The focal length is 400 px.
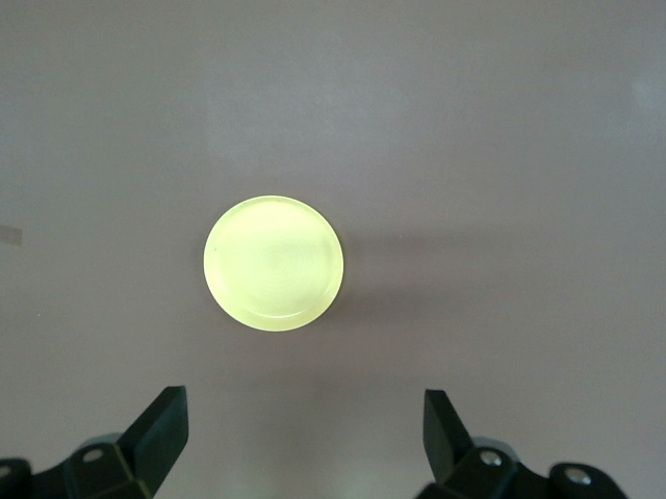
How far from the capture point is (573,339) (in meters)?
0.569

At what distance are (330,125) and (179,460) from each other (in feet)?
1.773

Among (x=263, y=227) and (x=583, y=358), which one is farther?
(x=583, y=358)

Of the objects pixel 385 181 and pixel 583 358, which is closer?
pixel 385 181

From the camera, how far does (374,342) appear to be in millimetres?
572

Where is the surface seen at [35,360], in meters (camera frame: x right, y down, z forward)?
(-0.434, 0.158, 0.577)

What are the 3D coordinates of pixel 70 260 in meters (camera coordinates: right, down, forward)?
(-0.366, 0.013, 0.550)

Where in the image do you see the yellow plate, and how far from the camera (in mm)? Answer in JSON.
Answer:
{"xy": [274, 264], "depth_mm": 548}

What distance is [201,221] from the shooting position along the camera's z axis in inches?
21.30

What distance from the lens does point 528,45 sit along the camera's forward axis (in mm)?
499

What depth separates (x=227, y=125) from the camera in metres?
0.518

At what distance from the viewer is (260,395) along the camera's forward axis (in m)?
0.588

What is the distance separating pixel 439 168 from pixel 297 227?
0.665 feet

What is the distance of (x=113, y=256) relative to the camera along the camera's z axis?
21.63 inches

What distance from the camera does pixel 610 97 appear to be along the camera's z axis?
0.511 metres

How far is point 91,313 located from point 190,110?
1.039ft

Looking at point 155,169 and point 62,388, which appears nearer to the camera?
point 155,169

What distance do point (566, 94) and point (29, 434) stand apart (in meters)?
0.895
